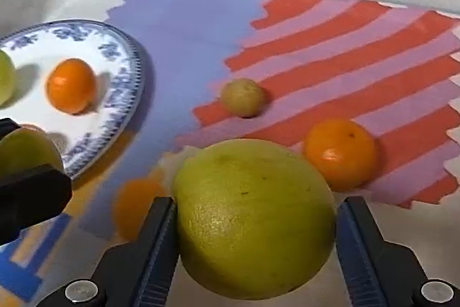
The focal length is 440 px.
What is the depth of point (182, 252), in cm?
11.4
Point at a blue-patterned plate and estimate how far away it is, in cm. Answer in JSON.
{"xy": [101, 45], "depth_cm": 36.9}
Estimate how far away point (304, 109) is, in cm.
30.5
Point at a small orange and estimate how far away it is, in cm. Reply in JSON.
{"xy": [341, 149], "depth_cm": 23.7}
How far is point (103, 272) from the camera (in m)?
0.09
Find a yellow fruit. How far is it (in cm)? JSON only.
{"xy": [257, 211], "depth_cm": 10.9}
